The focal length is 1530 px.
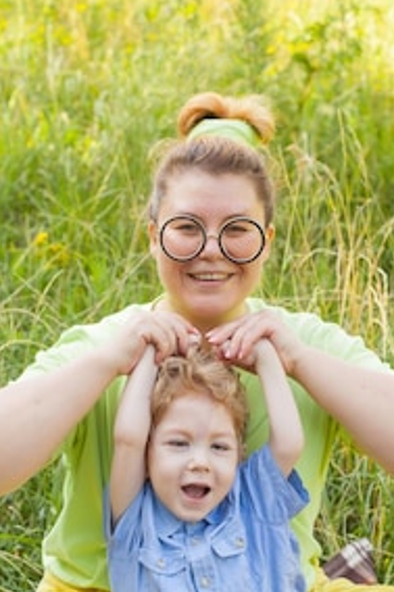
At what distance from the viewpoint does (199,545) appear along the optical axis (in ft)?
9.25

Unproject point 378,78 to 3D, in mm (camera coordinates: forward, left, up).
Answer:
(5507, -642, 769)

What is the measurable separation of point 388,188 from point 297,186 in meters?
0.60

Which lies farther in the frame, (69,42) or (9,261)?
(69,42)

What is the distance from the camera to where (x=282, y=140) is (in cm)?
516

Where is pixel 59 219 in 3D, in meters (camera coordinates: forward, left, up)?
(4.83, 0.43, 0.24)

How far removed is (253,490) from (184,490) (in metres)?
0.16

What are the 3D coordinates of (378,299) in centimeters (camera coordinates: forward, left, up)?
(418, -49, -1)

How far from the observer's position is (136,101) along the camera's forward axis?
529cm

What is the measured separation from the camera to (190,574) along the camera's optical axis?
2.79 metres

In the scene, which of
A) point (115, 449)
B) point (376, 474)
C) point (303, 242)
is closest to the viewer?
point (115, 449)

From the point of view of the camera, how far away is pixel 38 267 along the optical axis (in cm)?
457

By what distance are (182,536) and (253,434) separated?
341mm

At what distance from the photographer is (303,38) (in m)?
5.36

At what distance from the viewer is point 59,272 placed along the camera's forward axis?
176 inches

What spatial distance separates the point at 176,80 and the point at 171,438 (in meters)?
2.90

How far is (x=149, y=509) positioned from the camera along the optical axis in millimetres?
2845

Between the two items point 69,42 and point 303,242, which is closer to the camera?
point 303,242

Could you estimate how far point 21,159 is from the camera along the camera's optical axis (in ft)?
17.0

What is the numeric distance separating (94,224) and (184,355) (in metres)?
1.95

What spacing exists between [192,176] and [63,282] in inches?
60.7

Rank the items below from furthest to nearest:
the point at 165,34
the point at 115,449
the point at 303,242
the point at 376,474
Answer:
the point at 165,34 → the point at 303,242 → the point at 376,474 → the point at 115,449

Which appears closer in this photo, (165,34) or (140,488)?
(140,488)
